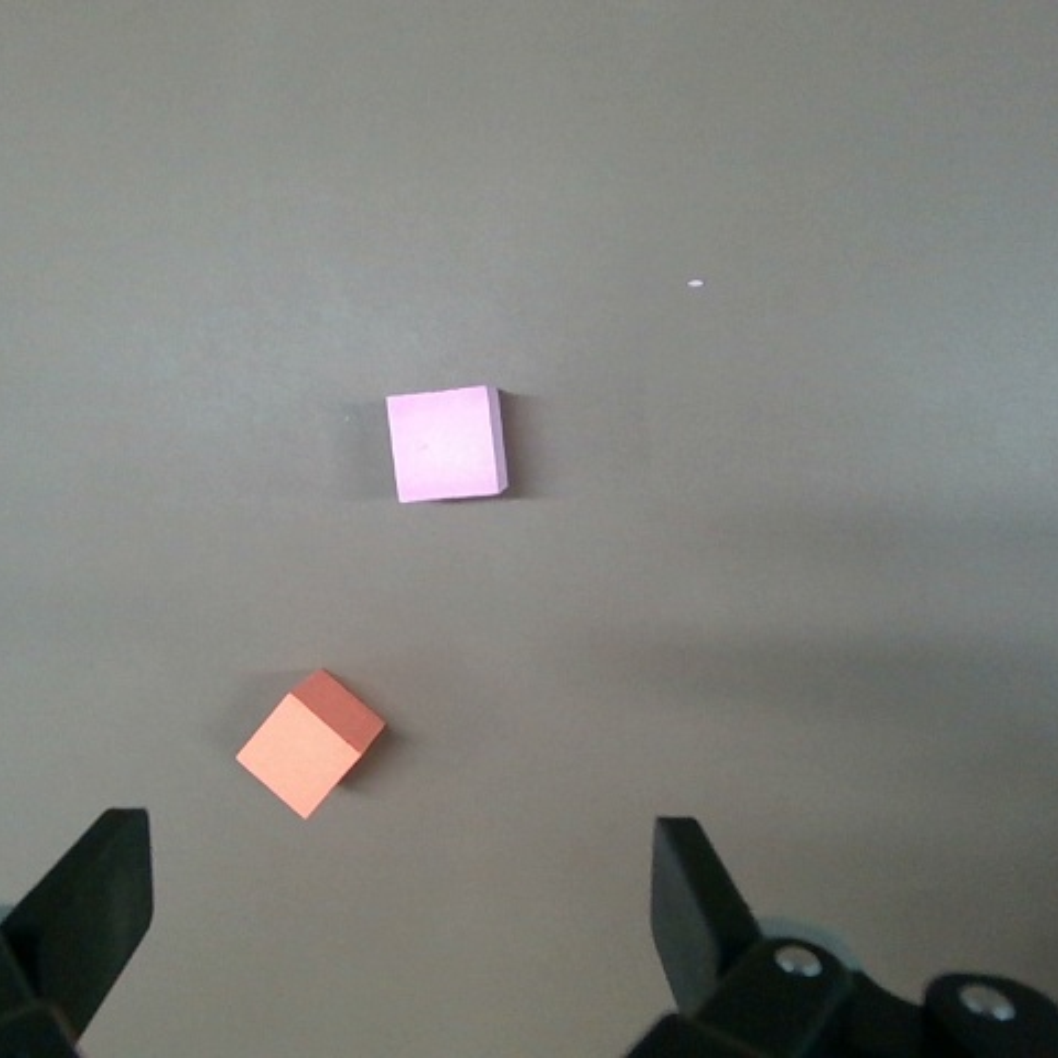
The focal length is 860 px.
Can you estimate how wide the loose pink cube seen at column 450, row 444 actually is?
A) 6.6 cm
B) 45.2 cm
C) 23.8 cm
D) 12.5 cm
A

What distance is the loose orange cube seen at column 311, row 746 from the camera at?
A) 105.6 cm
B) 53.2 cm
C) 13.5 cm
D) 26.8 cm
B

